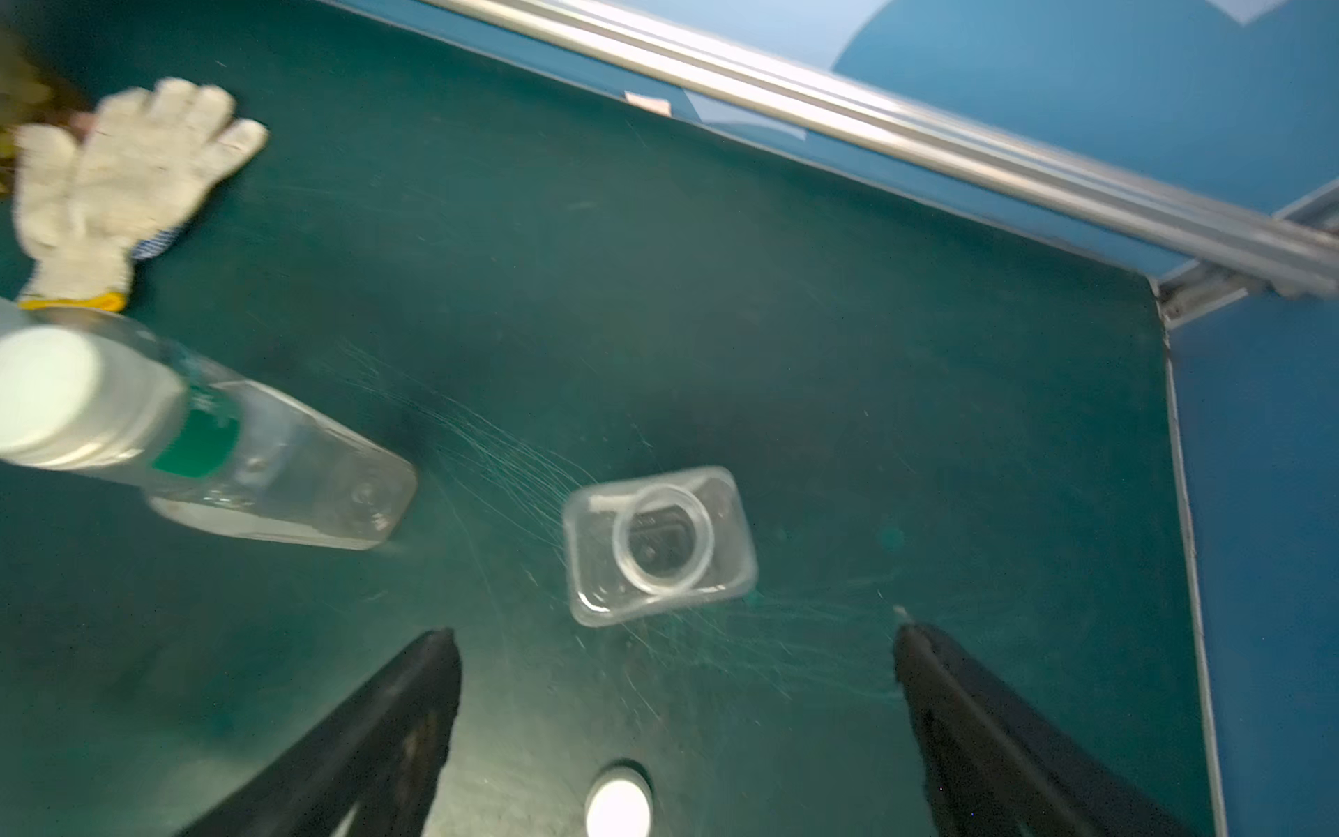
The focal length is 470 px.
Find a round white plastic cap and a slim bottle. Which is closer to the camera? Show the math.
Round white plastic cap: at (621, 794), depth: about 28.1 cm
Slim bottle: at (127, 411), depth: about 15.7 cm
Depths: 15.7 < 28.1
Closer to the camera: slim bottle
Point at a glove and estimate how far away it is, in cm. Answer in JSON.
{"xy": [137, 201], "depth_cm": 36.6}
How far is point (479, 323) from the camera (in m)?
0.387
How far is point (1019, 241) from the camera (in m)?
0.473
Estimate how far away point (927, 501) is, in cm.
37.4
